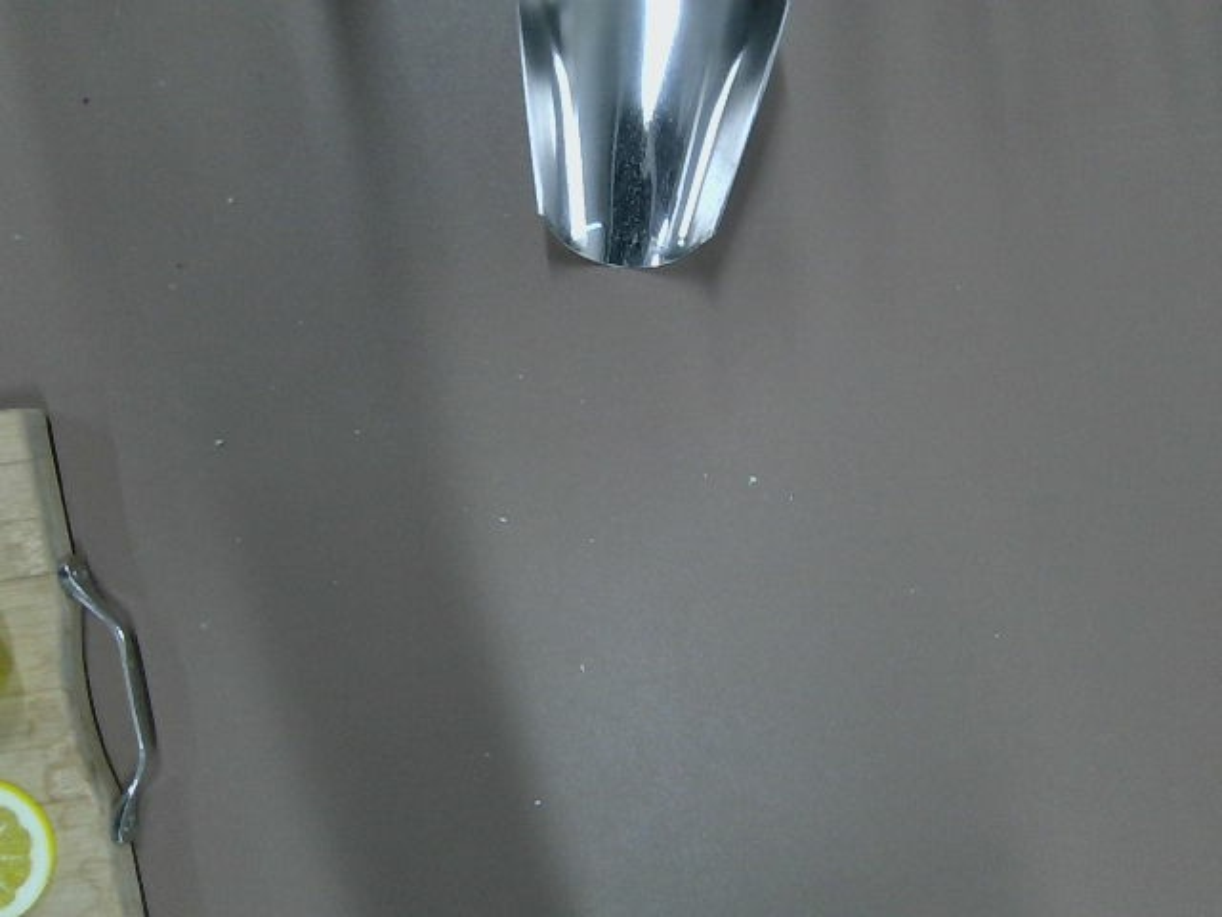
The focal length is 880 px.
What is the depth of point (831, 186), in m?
0.351
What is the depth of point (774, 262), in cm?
35.2
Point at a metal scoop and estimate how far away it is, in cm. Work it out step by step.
Location: (642, 86)
Edges: (529, 133), (747, 133)
Size in pixels = 747 - 529 = 218 px
Real size ≈ 8.0 cm
Depth = focal length * real size / size in pixels = 880 * 8.0 / 218 = 32.3 cm
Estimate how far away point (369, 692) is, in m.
0.360
